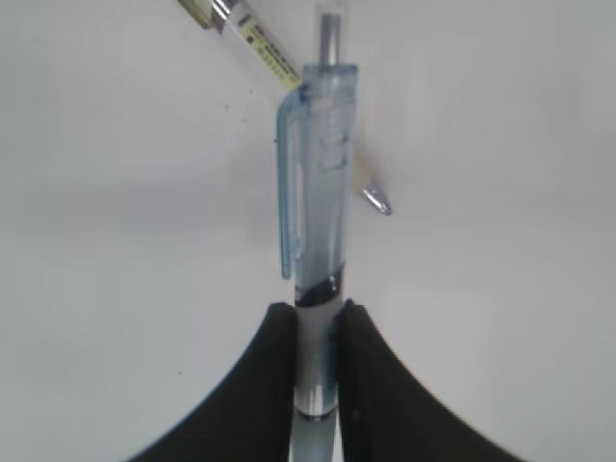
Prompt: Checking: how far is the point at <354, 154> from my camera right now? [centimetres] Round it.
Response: It's 17 centimetres away.

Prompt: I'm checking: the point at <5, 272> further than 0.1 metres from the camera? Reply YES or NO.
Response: YES.

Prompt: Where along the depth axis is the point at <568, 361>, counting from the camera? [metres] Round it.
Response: It's 0.21 metres away.

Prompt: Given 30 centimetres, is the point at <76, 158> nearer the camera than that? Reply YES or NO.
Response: YES.

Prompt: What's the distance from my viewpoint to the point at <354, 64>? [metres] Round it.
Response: 0.16 metres, roughly.

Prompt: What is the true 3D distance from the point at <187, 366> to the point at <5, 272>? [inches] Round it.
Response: 3 inches

